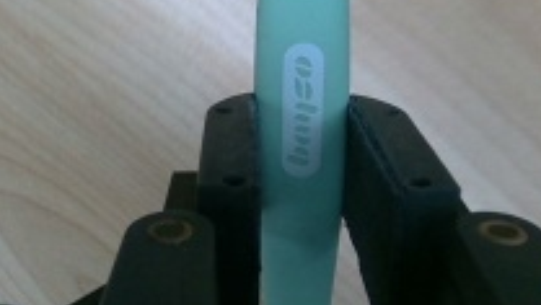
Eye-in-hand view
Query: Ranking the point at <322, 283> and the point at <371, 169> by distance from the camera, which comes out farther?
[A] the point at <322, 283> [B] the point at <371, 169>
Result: A
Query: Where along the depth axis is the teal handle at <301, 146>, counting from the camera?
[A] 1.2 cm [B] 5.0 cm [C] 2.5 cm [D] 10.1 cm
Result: D
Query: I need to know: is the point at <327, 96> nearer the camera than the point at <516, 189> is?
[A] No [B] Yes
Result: B
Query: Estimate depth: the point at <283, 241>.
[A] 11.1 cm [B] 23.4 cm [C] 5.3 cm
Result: A
